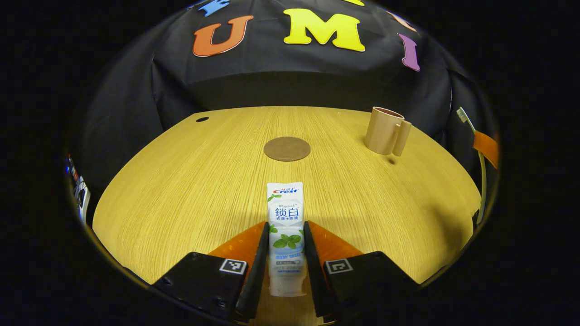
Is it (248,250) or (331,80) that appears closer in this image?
(248,250)

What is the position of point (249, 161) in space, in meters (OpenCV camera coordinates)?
(-0.069, -0.009, 0.250)

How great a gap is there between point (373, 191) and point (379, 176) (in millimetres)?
51

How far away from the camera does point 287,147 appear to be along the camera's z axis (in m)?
0.288

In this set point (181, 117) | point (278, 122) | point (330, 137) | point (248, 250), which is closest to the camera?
point (248, 250)

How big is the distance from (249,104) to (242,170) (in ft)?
1.442

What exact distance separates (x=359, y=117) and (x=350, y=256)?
1.833 ft

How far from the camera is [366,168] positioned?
239mm

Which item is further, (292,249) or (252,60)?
(252,60)

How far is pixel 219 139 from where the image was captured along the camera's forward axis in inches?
12.82

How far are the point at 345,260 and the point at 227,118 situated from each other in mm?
526

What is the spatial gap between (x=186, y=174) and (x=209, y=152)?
0.079 metres

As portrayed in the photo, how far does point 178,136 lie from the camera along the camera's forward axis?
0.360 metres

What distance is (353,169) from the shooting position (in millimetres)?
236

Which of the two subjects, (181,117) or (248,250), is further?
(181,117)

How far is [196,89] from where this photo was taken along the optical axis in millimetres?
443

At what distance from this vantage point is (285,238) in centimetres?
11.4

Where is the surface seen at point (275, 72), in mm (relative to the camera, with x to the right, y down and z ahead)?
(-48, -408, 447)

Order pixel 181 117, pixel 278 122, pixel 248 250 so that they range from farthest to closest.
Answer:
pixel 181 117 > pixel 278 122 > pixel 248 250

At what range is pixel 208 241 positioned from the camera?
12.4 cm

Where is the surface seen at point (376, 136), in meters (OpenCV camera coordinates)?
(0.185, -0.070, 0.259)

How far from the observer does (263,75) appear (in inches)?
17.75

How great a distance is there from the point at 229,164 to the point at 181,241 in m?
0.166
